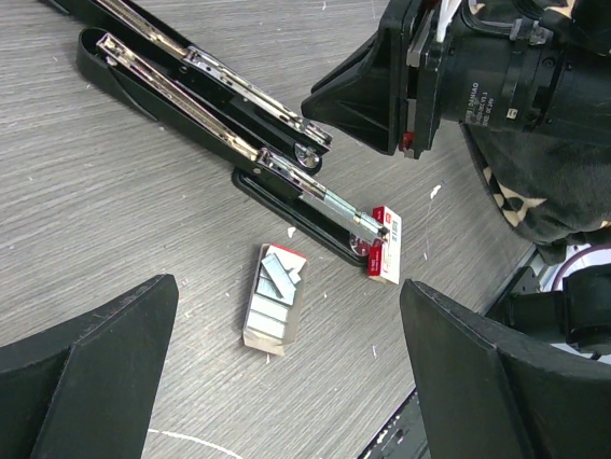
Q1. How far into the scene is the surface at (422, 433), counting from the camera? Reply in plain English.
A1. Along the camera's viewing axis, the surface at (422, 433) is 400 millimeters out.

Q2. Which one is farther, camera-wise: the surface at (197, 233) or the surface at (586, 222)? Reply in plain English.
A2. Of the surface at (197, 233) and the surface at (586, 222), the camera is farther from the surface at (586, 222).

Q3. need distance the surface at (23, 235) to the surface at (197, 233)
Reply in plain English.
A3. The direct distance between the surface at (23, 235) and the surface at (197, 233) works out to 108 millimeters.

